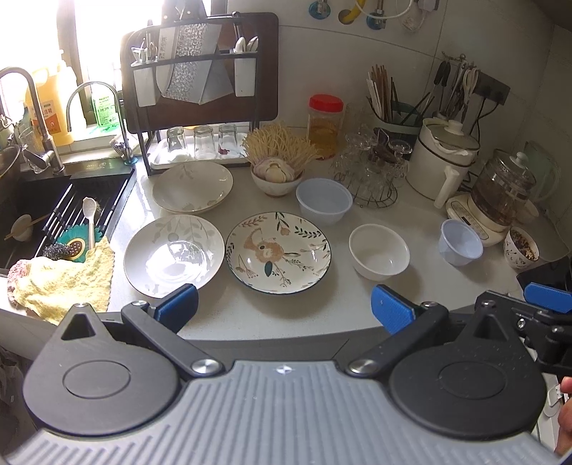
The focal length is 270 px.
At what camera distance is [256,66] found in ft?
1.627

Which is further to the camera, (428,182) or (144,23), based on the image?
(428,182)

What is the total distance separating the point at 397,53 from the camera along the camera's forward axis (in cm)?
61.1

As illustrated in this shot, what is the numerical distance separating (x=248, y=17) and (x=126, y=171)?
518 millimetres

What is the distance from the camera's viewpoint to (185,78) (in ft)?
1.595

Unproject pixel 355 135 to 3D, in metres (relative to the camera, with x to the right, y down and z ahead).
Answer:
(0.159, -0.204, 0.573)

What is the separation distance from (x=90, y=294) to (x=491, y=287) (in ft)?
2.723

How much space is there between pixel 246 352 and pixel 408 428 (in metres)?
0.390

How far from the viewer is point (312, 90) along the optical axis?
0.685m

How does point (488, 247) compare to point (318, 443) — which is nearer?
point (318, 443)

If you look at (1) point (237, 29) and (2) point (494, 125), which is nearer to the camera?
(1) point (237, 29)

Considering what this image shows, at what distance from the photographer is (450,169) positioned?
0.566 m

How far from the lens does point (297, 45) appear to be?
0.589 meters

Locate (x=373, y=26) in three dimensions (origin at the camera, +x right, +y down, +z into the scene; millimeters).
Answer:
(238, -538, 552)

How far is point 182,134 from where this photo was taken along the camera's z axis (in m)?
0.648

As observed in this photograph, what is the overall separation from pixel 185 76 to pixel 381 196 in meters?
0.537

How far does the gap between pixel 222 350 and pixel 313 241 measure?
0.256m

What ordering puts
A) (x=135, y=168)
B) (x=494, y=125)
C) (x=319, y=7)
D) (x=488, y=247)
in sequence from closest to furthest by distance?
(x=319, y=7) < (x=488, y=247) < (x=135, y=168) < (x=494, y=125)

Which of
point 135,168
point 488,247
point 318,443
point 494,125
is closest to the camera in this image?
point 318,443

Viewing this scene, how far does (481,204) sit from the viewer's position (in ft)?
1.824

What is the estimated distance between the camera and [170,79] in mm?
479

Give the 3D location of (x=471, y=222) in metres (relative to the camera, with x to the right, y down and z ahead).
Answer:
(0.471, -0.006, 0.563)

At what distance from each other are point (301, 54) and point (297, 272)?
55.5 centimetres
